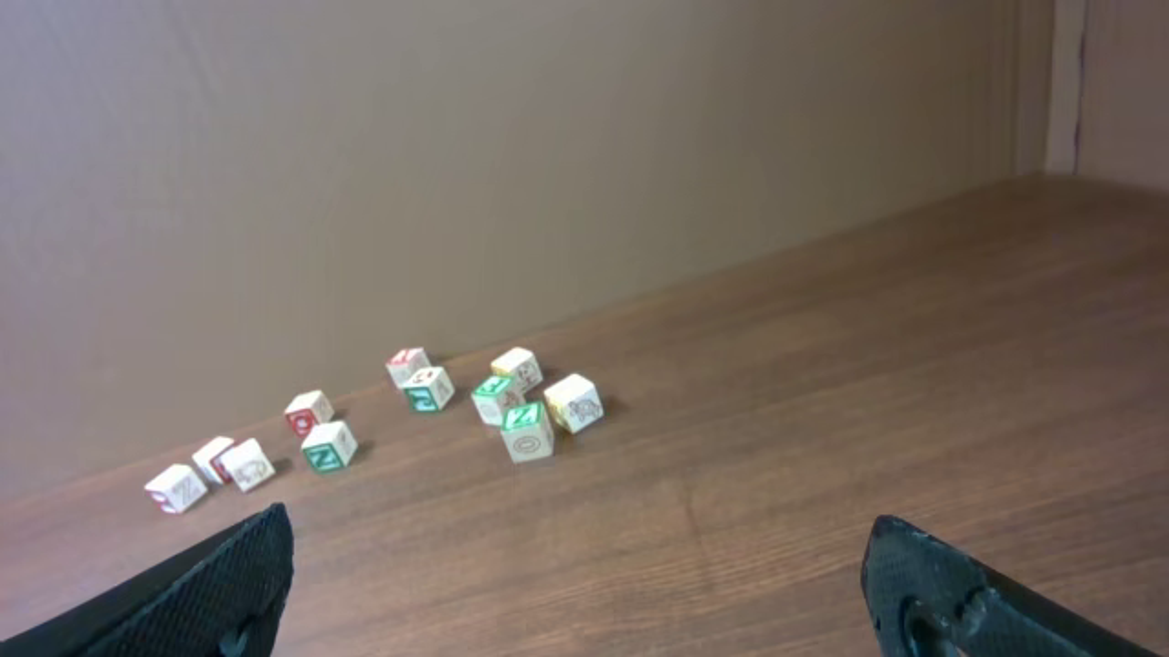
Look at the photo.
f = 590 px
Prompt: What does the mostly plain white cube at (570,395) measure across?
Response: 0.037 m

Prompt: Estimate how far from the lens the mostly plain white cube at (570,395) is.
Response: The camera is 0.443 m from the mostly plain white cube at (570,395).

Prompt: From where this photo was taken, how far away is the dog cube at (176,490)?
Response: 0.515 m from the camera.

